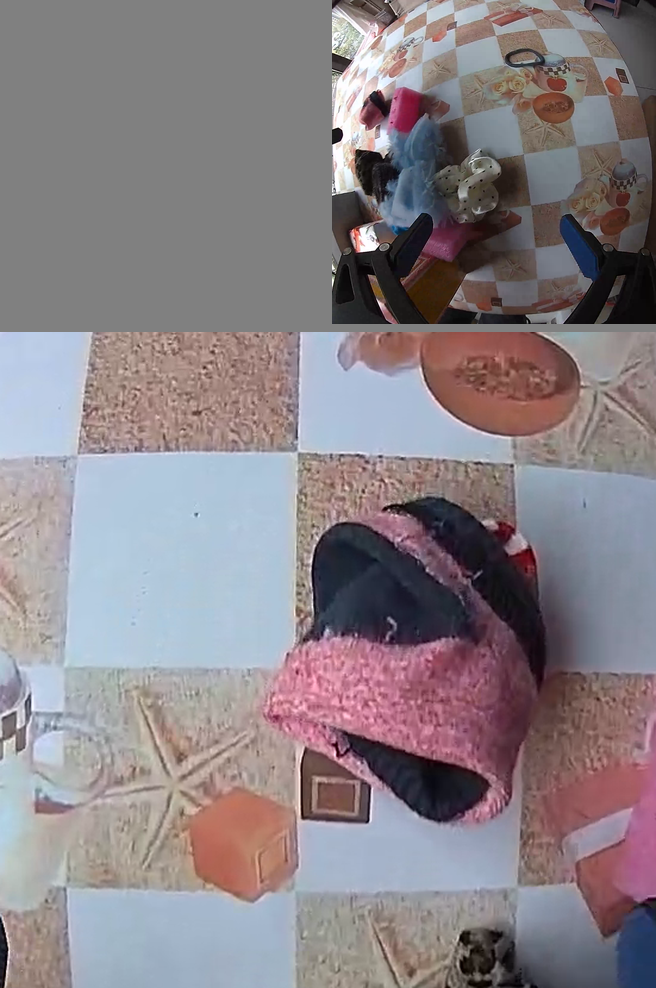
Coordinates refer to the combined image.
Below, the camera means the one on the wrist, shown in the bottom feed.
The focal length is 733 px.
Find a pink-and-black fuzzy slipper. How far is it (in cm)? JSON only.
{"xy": [413, 672], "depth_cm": 15.6}
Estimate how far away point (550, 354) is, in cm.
21.4
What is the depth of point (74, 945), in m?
0.20
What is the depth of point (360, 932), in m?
0.20
